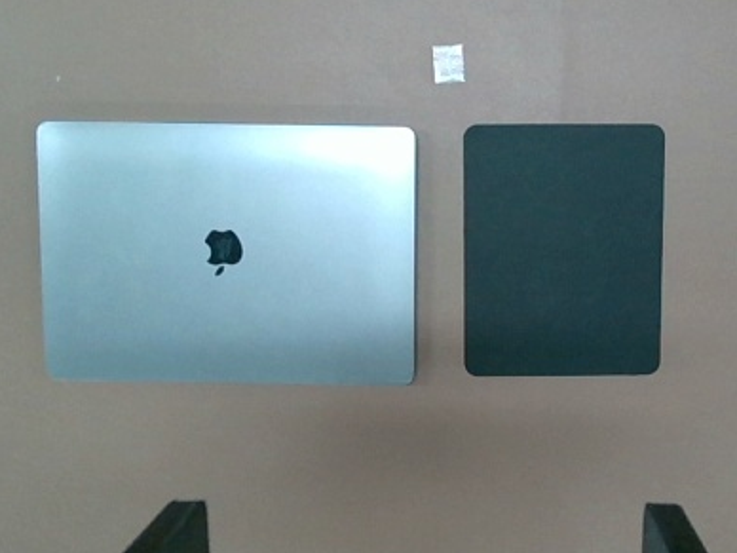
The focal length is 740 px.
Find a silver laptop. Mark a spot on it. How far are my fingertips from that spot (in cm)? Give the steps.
Where the fingertips would meet: at (427, 520), depth ≈ 16.4 cm
Silver laptop: at (215, 251), depth ≈ 59.2 cm
Ahead = object depth - fingertip depth = 59.2 - 16.4 = 42.8 cm
Right of the fingertips ≈ -19.7 cm
Down from the fingertips ≈ -5.4 cm
Total distance = √(ahead² + right² + down²) = √(42.8² + (-19.7)² + (-5.4)²) = 47.4 cm
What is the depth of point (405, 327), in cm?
60.0
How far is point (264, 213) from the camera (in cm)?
58.9
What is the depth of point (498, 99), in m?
0.593
